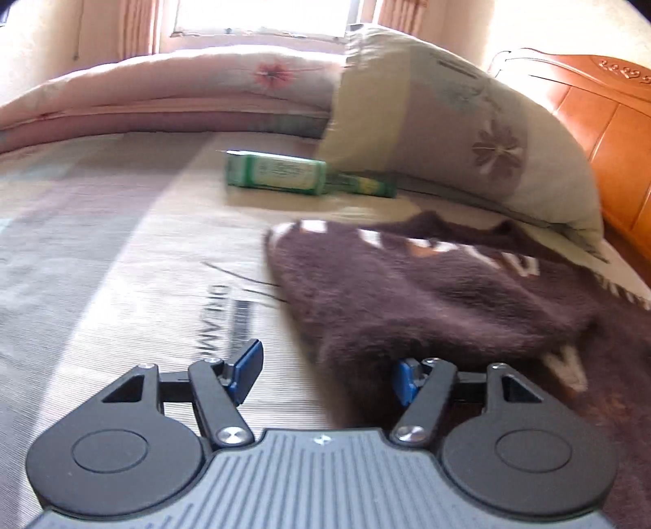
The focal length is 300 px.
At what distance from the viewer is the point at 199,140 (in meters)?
0.523

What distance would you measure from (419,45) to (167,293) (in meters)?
0.560

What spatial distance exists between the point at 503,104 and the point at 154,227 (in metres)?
0.582

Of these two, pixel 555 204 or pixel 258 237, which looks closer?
pixel 258 237

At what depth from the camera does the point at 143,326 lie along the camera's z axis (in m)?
0.173

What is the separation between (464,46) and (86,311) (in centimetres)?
214.2

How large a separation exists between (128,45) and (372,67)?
224.4 cm

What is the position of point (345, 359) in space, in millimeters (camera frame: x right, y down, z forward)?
(10, 39, 130)

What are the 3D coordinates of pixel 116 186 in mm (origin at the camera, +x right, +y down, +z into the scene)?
(-276, -115, 327)

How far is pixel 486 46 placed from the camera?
114.7cm

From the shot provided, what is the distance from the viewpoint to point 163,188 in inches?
13.09

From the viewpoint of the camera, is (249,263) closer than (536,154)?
Yes

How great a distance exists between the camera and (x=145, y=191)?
1.061ft

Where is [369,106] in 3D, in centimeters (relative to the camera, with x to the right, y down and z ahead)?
(7.0, -24.8, 40.4)

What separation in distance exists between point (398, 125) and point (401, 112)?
0.88 inches

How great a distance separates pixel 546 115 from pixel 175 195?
27.69 inches

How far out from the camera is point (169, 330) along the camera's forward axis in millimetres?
175

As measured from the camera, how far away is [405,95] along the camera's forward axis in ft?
1.304

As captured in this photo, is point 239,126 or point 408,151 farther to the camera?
point 239,126

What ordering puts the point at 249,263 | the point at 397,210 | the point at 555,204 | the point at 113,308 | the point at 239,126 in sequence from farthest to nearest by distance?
1. the point at 239,126
2. the point at 555,204
3. the point at 397,210
4. the point at 249,263
5. the point at 113,308

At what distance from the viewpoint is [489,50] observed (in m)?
1.127

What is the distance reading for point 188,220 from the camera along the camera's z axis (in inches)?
11.03

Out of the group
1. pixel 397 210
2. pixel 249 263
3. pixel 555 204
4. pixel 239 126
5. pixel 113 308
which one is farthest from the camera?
pixel 239 126
